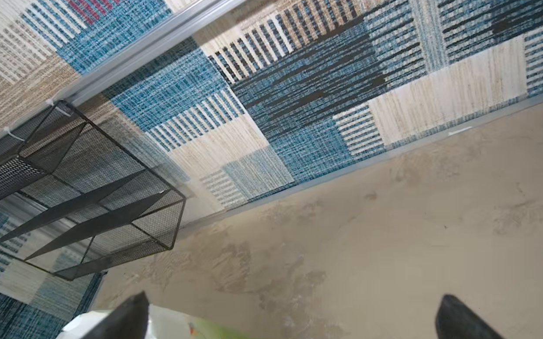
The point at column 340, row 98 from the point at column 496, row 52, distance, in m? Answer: 0.258 metres
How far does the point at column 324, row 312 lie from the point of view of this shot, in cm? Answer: 44.8 centimetres
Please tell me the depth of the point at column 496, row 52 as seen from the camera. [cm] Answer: 44.4 centimetres
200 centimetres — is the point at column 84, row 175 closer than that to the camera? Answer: Yes
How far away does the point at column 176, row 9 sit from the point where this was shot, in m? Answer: 0.444 metres
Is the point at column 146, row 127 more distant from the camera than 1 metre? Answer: No
